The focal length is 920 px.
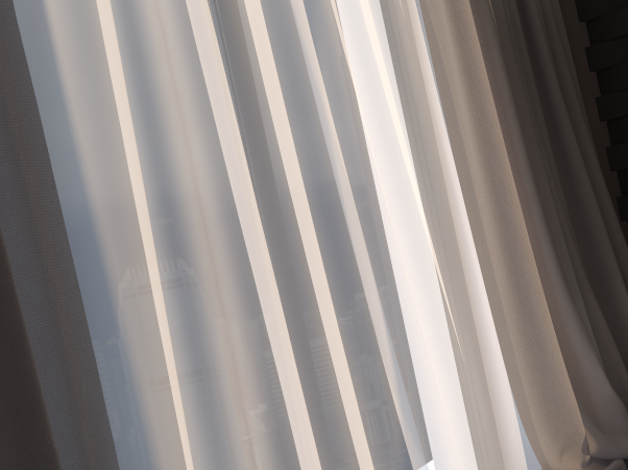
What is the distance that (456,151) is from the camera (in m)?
2.82

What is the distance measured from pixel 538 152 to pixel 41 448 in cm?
212

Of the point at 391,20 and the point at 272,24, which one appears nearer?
the point at 272,24

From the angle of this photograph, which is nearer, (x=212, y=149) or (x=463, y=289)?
(x=212, y=149)

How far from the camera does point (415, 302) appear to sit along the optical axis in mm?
2586

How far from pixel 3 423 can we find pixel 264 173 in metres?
0.91

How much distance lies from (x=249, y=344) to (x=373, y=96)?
2.85 ft

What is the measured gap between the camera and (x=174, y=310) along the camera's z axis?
1953mm

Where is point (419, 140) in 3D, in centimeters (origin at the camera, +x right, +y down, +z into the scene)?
(32, -28, 272)

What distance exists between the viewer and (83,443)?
157 centimetres

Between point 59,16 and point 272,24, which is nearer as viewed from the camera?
point 59,16

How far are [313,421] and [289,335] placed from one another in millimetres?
213

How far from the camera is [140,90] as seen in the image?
1.94 meters

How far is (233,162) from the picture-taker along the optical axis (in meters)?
2.03

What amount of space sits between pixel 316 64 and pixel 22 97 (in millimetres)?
854

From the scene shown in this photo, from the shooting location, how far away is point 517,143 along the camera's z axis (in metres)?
2.95

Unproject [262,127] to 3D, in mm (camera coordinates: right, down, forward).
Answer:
(-116, -248, 2149)

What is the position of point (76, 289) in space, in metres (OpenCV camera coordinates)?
(-0.40, 0.09, 1.65)

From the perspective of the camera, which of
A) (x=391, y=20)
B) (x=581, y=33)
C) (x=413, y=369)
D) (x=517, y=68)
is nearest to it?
(x=413, y=369)

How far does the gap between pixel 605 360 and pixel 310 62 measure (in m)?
1.59

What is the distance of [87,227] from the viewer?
178cm

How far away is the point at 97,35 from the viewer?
1.82 meters

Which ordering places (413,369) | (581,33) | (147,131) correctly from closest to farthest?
(147,131) → (413,369) → (581,33)
